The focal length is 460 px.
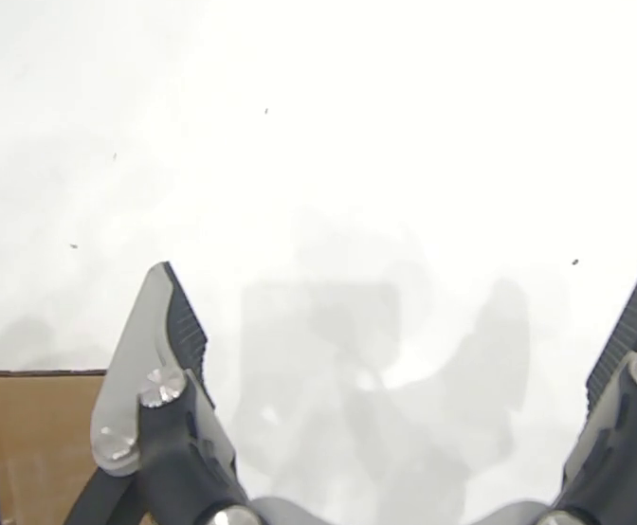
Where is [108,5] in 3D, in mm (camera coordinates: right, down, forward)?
(-118, -147, 264)

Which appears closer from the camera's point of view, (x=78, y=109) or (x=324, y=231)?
(x=324, y=231)

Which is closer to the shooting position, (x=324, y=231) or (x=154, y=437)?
(x=154, y=437)

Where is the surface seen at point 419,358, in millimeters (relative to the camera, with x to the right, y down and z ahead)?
(48, 43, 202)

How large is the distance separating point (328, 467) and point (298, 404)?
2.9 cm

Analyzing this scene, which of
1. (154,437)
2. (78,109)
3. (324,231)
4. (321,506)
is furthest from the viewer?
(78,109)

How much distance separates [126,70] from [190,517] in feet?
0.799

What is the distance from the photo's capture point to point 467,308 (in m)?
0.205

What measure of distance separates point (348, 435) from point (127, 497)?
0.125 meters

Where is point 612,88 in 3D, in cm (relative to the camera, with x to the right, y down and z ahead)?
(16.5, -9.7, 22.4)

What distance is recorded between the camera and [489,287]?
0.675 feet

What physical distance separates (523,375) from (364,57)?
0.183 metres

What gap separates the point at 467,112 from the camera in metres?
0.229

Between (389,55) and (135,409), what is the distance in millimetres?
220

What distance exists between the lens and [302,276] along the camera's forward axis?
21.6cm

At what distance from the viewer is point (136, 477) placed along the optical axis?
8.8 centimetres

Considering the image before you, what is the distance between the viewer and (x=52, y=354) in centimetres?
21.8

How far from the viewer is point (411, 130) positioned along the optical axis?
229mm

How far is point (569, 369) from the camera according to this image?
19.3 centimetres

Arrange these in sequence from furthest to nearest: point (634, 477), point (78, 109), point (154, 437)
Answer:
point (78, 109)
point (154, 437)
point (634, 477)

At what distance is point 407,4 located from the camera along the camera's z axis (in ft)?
0.814

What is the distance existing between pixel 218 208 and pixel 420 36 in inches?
5.75

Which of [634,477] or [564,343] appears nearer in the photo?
[634,477]
